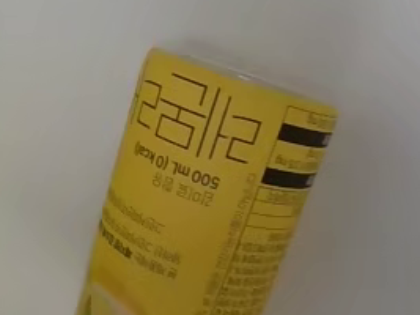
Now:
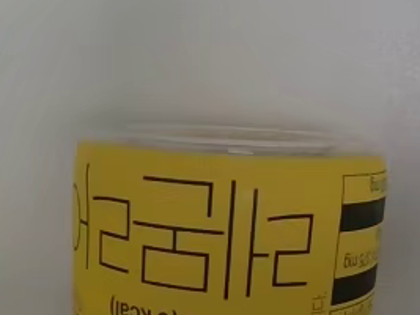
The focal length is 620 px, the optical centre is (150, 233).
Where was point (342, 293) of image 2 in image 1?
[270, 178]
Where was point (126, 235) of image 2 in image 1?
[154, 106]
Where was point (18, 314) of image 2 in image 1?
[92, 166]
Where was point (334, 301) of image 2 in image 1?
[263, 181]
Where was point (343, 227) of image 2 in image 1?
[280, 137]
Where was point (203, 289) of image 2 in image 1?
[186, 147]
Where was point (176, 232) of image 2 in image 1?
[181, 110]
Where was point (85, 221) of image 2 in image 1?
[137, 94]
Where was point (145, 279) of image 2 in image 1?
[157, 134]
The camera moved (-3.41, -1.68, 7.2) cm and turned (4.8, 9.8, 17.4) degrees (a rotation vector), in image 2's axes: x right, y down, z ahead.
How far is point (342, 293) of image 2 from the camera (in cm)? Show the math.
In image 1: (270, 178)
Lens distortion: small
Corrected for the turn = (270, 178) rotated by (-4.8, -9.8, -17.4) degrees = (150, 213)
Shift in x = 150 − 342 = -192 px
Pixels from centre = 150 − 150 = 0 px
Depth = (focal length × move right − pixels from centre × move ahead) / shift = (620 × (-3.41) − 0 × 7.2) / (-192) = (-2114.2 − 0) / (-192) = -2114.2 / (-192) = 11.0 cm
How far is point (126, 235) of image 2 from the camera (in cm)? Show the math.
In image 1: (154, 106)
Lens distortion: small
Corrected for the turn = (154, 106) rotated by (-4.8, -9.8, -17.4) degrees = (18, 178)
Shift in x = 18 − 126 = -108 px
Pixels from centre = 18 − 150 = -132 px
Depth = (focal length × move right − pixels from centre × move ahead) / shift = (620 × (-3.41) − (-132) × 7.2) / (-108) = (-2114.2 − (-950.4)) / (-108) = -1163.8 / (-108) = 10.8 cm
